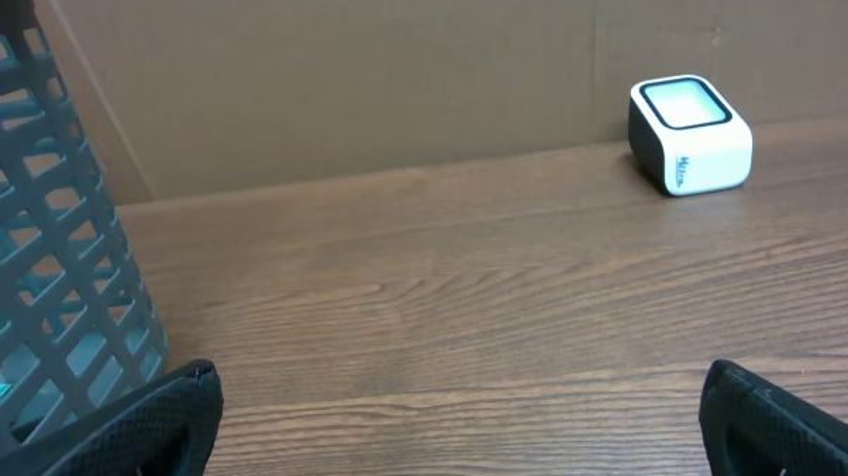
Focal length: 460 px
> gripper to the grey basket located at [82, 337]: go left or go right?
Left, I think.
> Quick one: depth of the grey basket located at [82, 337]?
0.230 m from the camera.
